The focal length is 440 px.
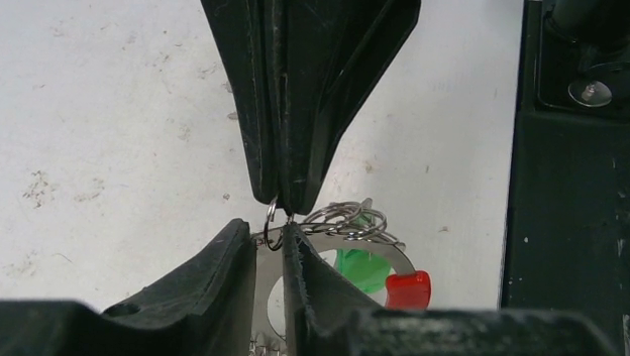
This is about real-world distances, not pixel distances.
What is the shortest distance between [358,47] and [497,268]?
21.4 cm

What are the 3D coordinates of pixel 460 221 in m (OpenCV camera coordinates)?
(0.098, 0.029, 0.305)

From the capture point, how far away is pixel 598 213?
30.3 centimetres

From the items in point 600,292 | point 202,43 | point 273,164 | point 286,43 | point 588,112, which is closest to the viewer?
point 286,43

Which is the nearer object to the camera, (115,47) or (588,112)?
(588,112)

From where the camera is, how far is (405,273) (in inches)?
7.09

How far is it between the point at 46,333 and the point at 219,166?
315 mm

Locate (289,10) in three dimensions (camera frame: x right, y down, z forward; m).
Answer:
(-0.006, -0.039, 0.100)

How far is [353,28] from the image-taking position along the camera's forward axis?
0.382 ft

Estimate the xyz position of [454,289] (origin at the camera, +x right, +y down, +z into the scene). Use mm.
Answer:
(86, 70, 279)

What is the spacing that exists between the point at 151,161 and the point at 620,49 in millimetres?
394

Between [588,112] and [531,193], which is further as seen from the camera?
[588,112]

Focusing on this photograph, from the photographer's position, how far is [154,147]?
355 millimetres

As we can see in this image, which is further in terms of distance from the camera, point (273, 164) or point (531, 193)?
point (531, 193)

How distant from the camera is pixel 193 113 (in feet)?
1.229

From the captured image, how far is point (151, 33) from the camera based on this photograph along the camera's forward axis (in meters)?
0.440

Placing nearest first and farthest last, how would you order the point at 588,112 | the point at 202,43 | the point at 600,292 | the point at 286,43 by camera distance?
1. the point at 286,43
2. the point at 600,292
3. the point at 588,112
4. the point at 202,43

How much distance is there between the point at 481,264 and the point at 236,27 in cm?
23.8

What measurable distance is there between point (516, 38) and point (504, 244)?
0.683 feet

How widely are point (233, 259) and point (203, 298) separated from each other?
0.025 m

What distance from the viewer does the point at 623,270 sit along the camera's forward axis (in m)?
0.281

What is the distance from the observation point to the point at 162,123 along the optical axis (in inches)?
14.55

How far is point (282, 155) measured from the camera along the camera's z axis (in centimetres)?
12.6
